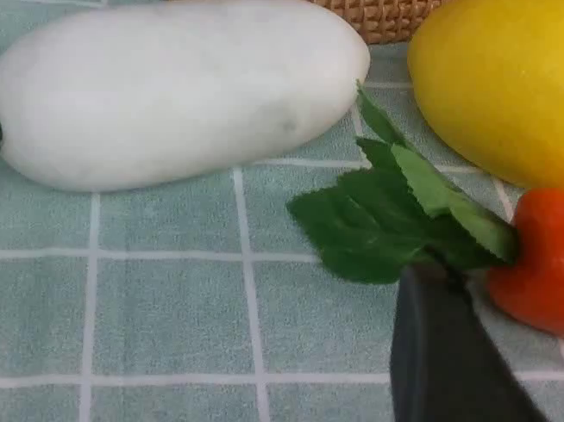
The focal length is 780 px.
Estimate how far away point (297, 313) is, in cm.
23.0
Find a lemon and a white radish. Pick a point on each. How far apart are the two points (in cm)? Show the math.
Lemon: pixel (534, 70), depth ≈ 24.6 cm
White radish: pixel (147, 96), depth ≈ 22.4 cm
Difference across the image ≈ 12.1 cm
Depth difference = 24.6 - 22.4 = 2.2 cm
Straight-line distance = √(difference across the image² + depth difference²) = √(12.1² + 2.2²) = 12.3 cm
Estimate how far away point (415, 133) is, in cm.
29.0
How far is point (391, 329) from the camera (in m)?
0.231
